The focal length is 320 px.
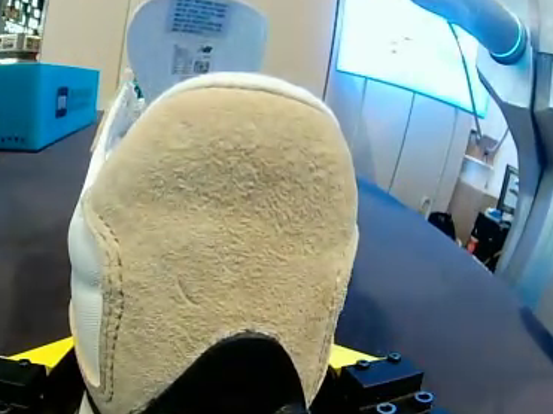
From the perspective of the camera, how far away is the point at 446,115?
96.43 inches

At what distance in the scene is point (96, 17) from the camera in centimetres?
190.8

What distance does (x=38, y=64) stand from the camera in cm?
32.1

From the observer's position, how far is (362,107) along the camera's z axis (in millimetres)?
2266

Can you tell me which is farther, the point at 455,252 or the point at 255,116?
the point at 455,252

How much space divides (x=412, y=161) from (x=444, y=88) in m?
0.967

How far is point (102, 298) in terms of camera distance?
5.3 centimetres

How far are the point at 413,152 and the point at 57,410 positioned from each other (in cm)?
287.0

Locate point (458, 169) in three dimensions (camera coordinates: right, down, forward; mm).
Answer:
(1814, -376, 2711)

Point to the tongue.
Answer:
(196,24)

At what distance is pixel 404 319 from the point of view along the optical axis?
21.5 centimetres

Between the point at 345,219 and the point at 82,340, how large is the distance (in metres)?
0.065

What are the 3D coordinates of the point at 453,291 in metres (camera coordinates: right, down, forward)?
(0.189, 0.081, 0.282)

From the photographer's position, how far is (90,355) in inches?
2.21

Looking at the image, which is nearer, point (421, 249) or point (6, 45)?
point (421, 249)

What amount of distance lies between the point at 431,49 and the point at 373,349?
206.9 centimetres

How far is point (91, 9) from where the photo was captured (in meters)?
1.876

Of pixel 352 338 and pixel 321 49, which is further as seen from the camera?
pixel 321 49
